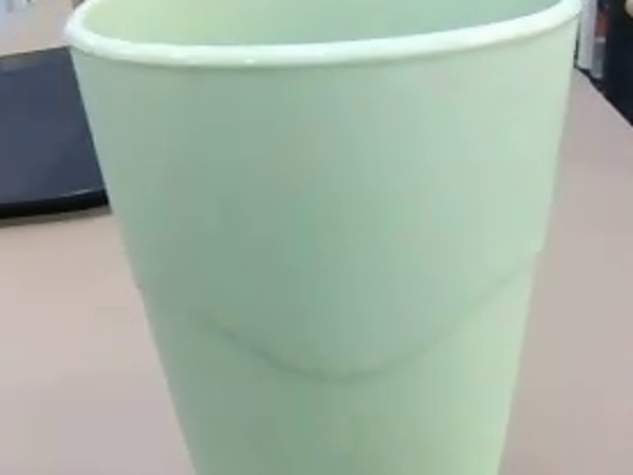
1. Determine whether pixel (330,224) is located at a distance greater than 14 centimeters from the camera. Reply YES or NO.
NO.
2. camera to pixel (94,85) distance pls
(in cm) Roughly is fine.
12 centimeters.
3. Do you think pixel (124,446) or pixel (403,117) is closer to the camera?
Pixel (403,117).
4. Please report the distance between the lens and pixel (140,371). (in cm) Roughly is fine.
31 centimeters.
